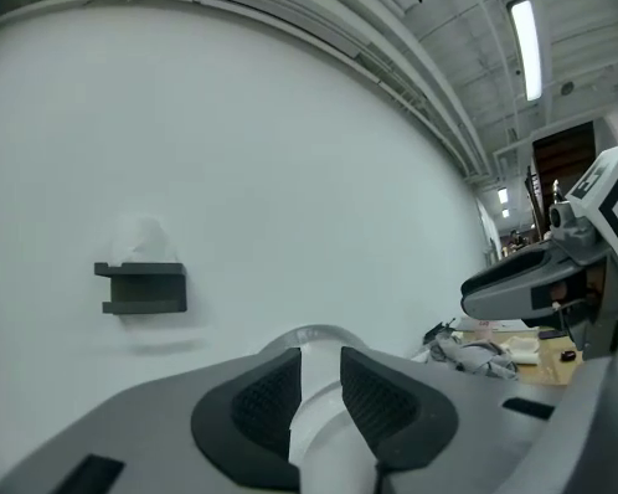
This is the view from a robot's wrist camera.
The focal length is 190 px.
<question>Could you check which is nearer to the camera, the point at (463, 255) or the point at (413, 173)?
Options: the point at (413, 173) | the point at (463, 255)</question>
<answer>the point at (413, 173)</answer>
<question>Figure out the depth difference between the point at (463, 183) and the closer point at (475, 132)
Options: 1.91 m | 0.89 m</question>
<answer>0.89 m</answer>
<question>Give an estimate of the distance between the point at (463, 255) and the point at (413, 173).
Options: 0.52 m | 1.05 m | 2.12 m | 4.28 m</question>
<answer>1.05 m</answer>
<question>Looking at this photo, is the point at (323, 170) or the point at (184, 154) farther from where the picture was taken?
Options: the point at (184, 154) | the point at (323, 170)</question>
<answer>the point at (323, 170)</answer>
